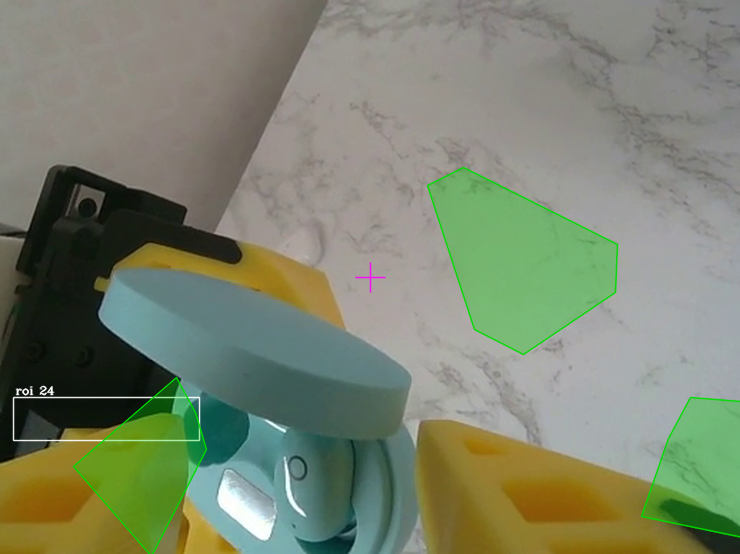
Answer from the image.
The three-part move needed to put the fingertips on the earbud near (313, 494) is 0.1 centimeters right, 1.3 centimeters down and 0.2 centimeters back.
